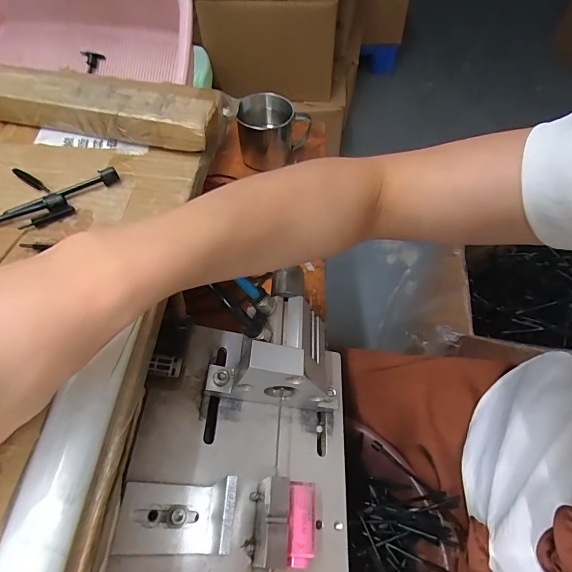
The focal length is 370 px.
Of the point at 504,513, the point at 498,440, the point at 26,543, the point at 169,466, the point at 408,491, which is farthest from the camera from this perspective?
the point at 408,491

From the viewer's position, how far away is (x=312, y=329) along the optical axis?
0.296 metres

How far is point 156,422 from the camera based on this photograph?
0.872 ft

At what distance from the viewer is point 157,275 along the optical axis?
6.09 inches

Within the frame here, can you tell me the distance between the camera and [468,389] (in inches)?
17.61

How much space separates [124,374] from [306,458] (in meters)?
0.163

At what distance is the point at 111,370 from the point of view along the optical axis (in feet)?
0.620

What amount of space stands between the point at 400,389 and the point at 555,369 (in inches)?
6.80

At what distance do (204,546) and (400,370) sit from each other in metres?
0.330

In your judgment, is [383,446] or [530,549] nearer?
[530,549]

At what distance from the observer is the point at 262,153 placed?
511 mm

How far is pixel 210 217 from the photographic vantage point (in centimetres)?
18.3

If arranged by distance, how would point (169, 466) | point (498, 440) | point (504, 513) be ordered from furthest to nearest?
point (498, 440), point (504, 513), point (169, 466)

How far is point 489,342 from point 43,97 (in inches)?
27.59

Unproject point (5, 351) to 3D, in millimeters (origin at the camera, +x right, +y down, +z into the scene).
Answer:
(-90, 21, 123)

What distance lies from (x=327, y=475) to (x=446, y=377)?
247 mm

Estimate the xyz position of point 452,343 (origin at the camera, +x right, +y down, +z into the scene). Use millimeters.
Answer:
(309, 107, 672)

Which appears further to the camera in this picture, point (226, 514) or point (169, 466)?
point (169, 466)

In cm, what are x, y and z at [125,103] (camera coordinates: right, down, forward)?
(-12.0, -13.7, 28.7)

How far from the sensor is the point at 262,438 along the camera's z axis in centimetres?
28.4

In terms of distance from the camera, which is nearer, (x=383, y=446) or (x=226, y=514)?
(x=226, y=514)

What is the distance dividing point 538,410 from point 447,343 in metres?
0.322

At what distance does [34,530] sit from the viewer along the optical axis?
0.492 ft
